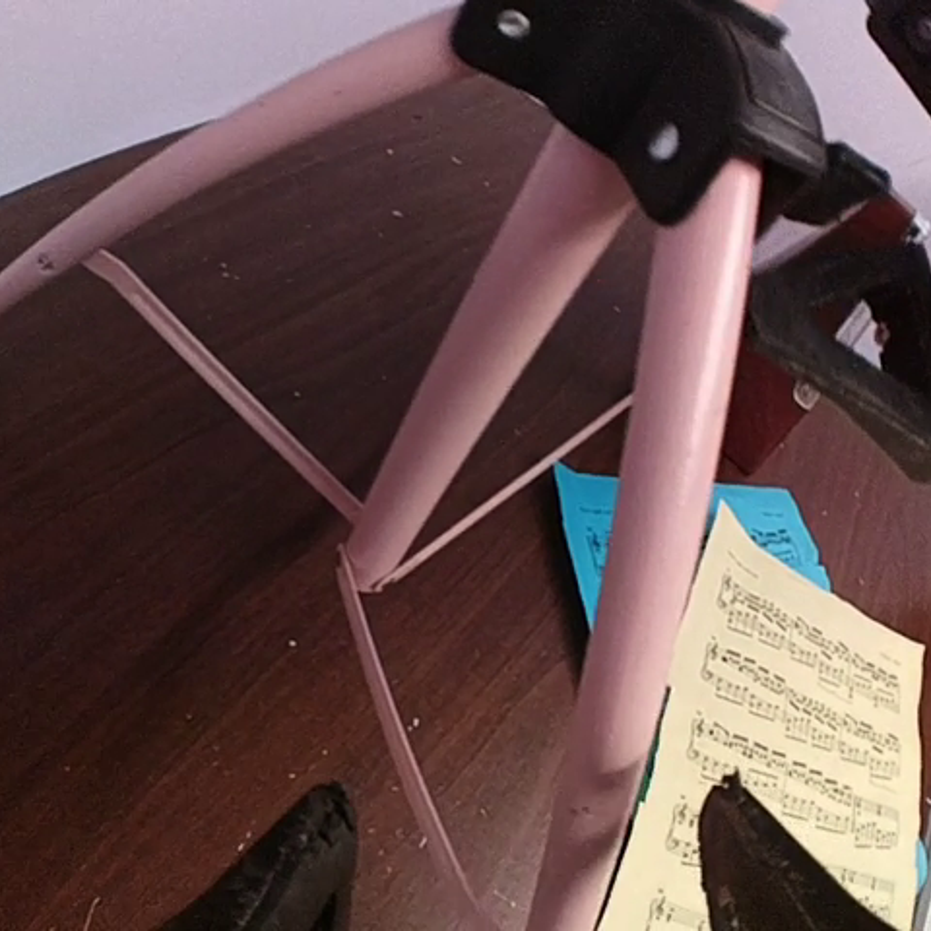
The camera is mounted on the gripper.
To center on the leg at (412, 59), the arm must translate left.
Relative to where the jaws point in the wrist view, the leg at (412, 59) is 4 inches up.
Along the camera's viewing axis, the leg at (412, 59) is 4 inches out.
